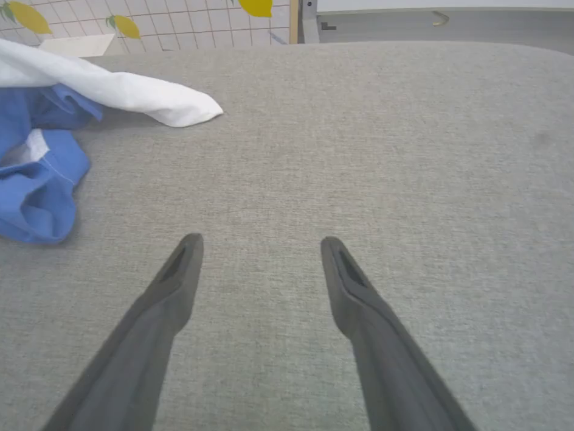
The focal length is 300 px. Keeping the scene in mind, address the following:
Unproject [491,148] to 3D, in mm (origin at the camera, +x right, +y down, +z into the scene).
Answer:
(147, -48, 232)

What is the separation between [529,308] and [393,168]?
110 millimetres

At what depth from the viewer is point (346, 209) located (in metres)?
0.198

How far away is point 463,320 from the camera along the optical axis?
6.65 inches

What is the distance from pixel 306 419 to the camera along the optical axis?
0.462ft

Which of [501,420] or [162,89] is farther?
[162,89]

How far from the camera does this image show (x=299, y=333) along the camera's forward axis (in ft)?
0.523

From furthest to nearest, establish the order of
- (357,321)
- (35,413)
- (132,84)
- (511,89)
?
(511,89) > (132,84) > (35,413) > (357,321)

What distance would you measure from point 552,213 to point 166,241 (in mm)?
246

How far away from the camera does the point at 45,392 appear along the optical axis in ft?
0.448

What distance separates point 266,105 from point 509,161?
182mm

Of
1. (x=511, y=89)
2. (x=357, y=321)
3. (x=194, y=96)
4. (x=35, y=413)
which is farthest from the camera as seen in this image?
(x=511, y=89)

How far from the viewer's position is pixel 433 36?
95.6 cm

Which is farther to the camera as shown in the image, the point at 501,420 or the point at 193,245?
the point at 501,420

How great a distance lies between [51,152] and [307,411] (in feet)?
0.765

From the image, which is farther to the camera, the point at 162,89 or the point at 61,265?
the point at 162,89

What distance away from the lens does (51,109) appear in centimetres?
20.8

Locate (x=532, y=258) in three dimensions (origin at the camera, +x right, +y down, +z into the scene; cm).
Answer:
(14.4, 2.5, 19.0)

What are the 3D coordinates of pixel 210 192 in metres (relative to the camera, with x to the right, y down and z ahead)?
(-0.052, -0.016, 0.199)

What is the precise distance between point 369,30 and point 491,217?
93.8 cm

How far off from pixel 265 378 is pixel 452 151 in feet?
0.646

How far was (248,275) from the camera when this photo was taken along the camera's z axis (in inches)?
6.79

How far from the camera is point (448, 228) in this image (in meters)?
0.195
